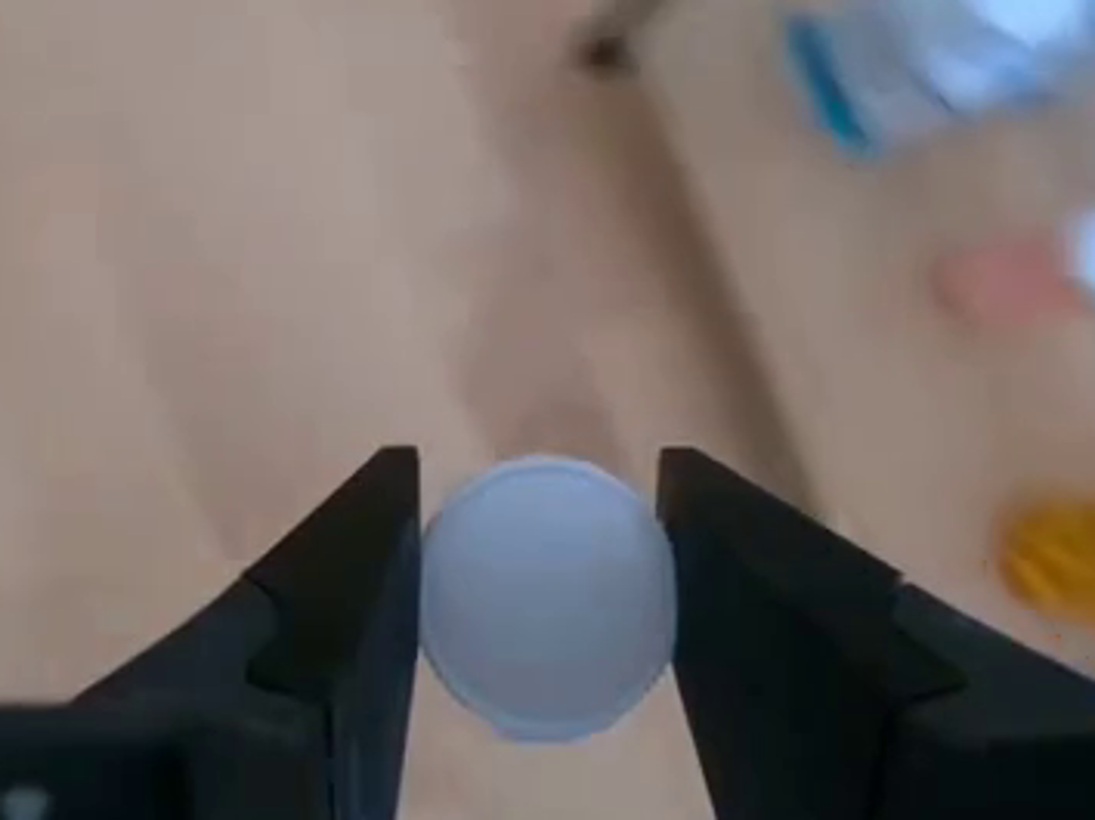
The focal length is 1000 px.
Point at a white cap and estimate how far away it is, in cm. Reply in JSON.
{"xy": [549, 567], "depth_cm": 9.9}
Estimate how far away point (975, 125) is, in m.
0.336
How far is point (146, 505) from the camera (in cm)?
32.8
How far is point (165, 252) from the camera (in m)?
0.337
